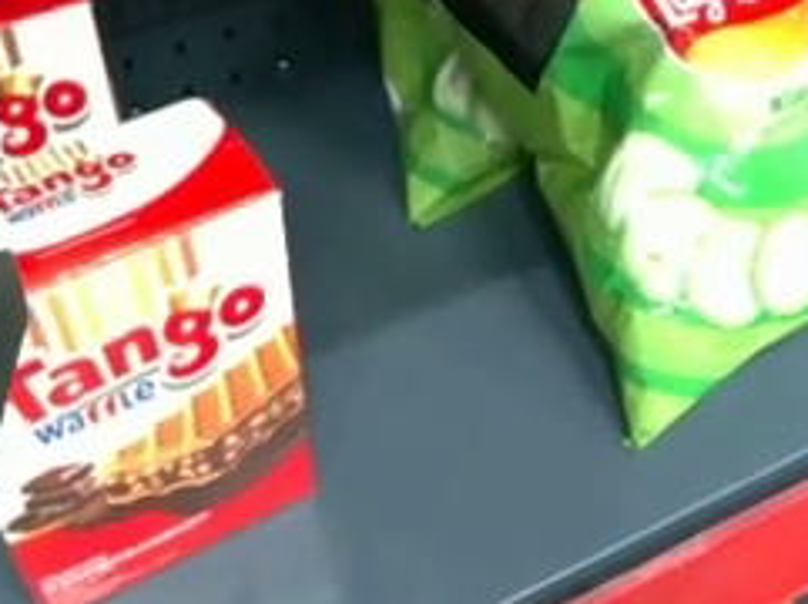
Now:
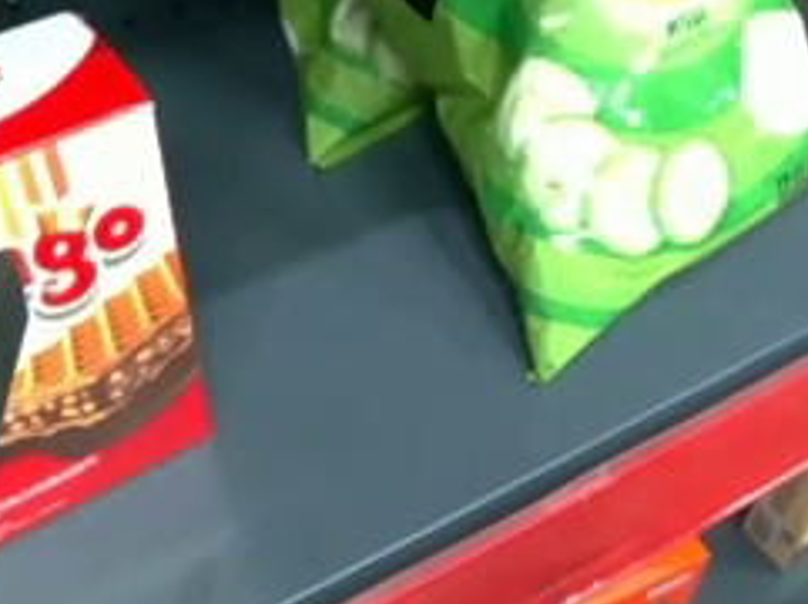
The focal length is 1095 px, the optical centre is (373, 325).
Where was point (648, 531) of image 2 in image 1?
[743, 599]
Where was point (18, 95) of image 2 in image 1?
[154, 183]
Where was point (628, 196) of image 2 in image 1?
[728, 268]
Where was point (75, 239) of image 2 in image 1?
[201, 316]
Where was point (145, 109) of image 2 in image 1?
[273, 196]
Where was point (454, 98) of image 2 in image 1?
[555, 164]
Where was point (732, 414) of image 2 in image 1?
out of view
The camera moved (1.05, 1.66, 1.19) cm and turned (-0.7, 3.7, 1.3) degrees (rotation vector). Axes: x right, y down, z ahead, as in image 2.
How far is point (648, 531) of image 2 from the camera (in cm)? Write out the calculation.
In image 1: (743, 599)
Lens distortion: small
Without the rotation = (743, 599) rotated by (0.7, -3.7, -1.3) degrees = (671, 572)
Parallax in y = 572 − 531 = 41 px
Pixels from centre = 572 − 325 = 247 px
Depth = (focal length × move down − pixels from centre × move ahead) / parallax = (1095 × 1.66 − 247 × 1.19) / 41 = (1817.7 − 293.93) / 41 = 1523.77 / 41 = 37.2 cm
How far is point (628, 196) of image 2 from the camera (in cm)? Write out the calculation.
In image 1: (728, 268)
Lens distortion: small
Without the rotation = (728, 268) rotated by (0.7, -3.7, -1.3) degrees = (650, 249)
Parallax in y = 249 − 196 = 53 px
Pixels from centre = 249 − 325 = -76 px
Depth = (focal length × move down − pixels from centre × move ahead) / parallax = (1095 × 1.66 − (-76) × 1.19) / 53 = (1817.7 − (-90.44)) / 53 = 1908.14 / 53 = 36.0 cm
